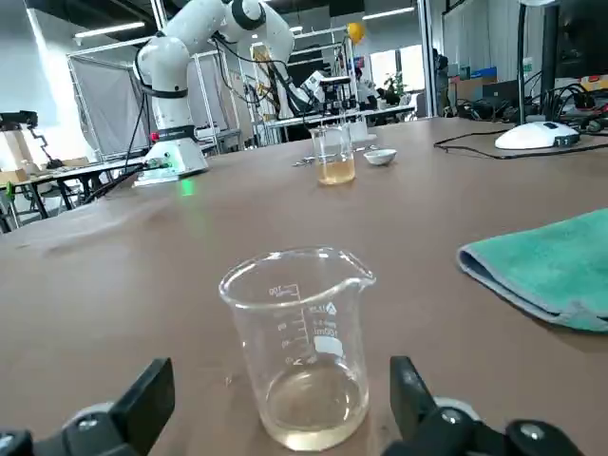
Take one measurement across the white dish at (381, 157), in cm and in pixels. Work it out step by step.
Real span ≈ 6.0 cm
Opposite edges: (365, 157), (394, 157)
Apparent span = 394 − 365 = 29 px
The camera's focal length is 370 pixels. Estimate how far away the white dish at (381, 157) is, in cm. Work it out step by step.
Depth = focal length × real span / apparent span = 370 × 6.0 / 29 = 76.6 cm
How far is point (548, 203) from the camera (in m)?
0.389
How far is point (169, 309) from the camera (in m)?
0.303
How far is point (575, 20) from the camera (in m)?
1.184
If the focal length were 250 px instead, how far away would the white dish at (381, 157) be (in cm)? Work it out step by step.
Depth = focal length × real span / apparent span = 250 × 6.0 / 29 = 51.7 cm
